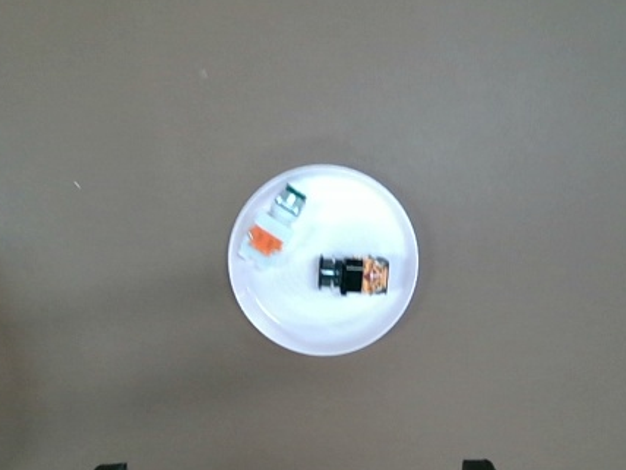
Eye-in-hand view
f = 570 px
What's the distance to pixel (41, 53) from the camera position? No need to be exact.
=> 0.57 m
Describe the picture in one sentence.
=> Two small objects, one black and orange and the other white, orange and green, lie on a round, pale plate on a plain brownish-grey surface.
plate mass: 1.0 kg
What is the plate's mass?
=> The plate's mass is 1.0 kg.
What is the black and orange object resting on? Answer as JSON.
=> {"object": "black and orange object", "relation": "on", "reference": "plate"}
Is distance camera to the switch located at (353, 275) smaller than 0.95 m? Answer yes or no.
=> yes
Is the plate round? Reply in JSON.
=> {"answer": "yes"}
